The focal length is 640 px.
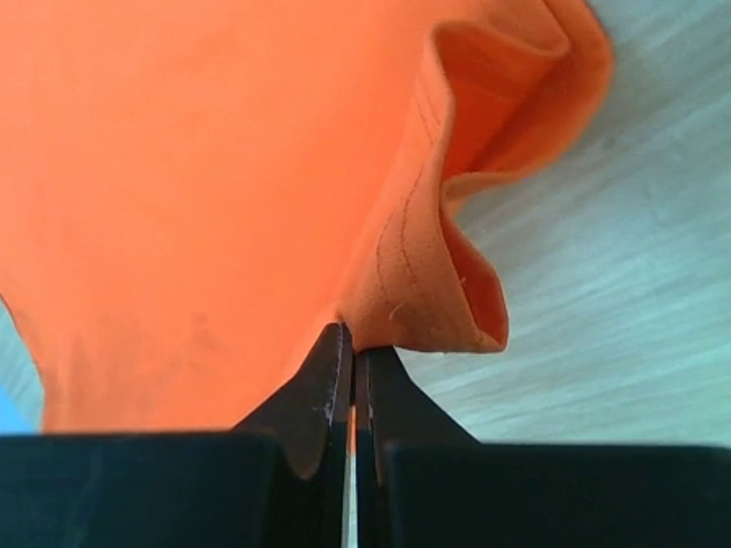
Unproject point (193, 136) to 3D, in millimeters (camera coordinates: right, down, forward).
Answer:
(-79, -64, 293)

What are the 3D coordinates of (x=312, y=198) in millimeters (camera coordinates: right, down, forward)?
(-22, -31, 260)

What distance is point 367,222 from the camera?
0.241 metres

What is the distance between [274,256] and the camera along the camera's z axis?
293 mm

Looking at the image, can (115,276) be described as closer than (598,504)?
No

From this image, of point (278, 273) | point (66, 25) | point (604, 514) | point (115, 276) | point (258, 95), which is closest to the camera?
point (604, 514)

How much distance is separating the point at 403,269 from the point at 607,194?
0.081 meters

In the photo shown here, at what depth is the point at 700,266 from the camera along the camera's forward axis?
0.174m

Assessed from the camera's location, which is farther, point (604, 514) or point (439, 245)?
point (439, 245)

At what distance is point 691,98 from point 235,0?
16.5cm

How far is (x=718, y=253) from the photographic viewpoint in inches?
6.68

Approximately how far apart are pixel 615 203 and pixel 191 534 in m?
0.173

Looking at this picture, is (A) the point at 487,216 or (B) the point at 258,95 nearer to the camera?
(A) the point at 487,216

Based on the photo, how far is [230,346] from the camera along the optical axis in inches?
13.85

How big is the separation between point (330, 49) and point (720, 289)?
14.5 centimetres

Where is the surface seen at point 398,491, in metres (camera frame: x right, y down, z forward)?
(0.002, 0.012, 0.035)

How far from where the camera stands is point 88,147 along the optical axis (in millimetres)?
362

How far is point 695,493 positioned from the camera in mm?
33

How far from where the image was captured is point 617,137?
0.172m

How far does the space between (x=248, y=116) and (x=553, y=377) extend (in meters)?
0.158

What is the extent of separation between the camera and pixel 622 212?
0.181m

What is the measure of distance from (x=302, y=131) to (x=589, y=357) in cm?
13.4

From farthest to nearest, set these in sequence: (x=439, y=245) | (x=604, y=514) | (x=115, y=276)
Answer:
1. (x=115, y=276)
2. (x=439, y=245)
3. (x=604, y=514)
